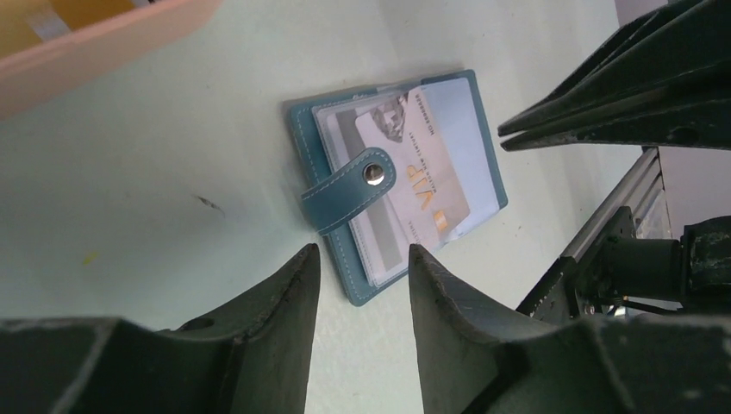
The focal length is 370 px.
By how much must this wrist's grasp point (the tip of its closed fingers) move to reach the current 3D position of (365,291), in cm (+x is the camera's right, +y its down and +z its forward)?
(0.0, 2.5, 4.1)

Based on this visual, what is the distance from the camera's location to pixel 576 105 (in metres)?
0.159

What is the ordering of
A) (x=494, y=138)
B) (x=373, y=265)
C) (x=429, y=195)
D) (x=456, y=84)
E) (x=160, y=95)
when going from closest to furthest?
1. (x=160, y=95)
2. (x=373, y=265)
3. (x=429, y=195)
4. (x=456, y=84)
5. (x=494, y=138)

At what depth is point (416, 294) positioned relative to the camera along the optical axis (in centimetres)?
11.7

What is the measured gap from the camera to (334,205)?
0.549 feet

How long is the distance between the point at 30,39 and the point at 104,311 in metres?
0.088

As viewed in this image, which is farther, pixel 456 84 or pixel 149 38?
pixel 456 84

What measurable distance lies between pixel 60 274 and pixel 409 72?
0.655 ft

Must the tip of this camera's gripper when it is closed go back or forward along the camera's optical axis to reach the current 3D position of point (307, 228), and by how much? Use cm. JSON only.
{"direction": "forward", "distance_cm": 3.0}

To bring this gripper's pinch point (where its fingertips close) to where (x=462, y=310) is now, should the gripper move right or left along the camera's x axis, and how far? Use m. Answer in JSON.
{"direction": "right", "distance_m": 0.022}

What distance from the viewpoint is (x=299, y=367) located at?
100 mm

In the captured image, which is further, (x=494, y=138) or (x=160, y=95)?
(x=494, y=138)

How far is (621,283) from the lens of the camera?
382mm

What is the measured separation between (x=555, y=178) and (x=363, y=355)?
26.7 centimetres

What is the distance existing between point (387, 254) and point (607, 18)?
498 millimetres

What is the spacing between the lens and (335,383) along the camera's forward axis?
0.605ft

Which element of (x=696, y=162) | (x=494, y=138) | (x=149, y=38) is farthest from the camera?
(x=696, y=162)

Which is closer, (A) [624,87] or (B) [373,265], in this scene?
(A) [624,87]

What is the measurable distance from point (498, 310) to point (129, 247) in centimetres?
12.5

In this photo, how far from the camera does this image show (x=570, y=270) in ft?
1.166

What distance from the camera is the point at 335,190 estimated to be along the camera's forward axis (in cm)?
16.6

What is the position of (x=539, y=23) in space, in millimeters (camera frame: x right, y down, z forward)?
(165, -177, 352)

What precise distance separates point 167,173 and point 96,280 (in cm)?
4.4

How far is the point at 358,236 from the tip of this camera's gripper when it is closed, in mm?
37

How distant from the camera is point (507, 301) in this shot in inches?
11.42

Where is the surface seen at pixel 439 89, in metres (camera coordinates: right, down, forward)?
(0.045, -0.074, 0.230)

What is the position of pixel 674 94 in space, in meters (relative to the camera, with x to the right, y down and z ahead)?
(0.112, -0.041, 0.133)
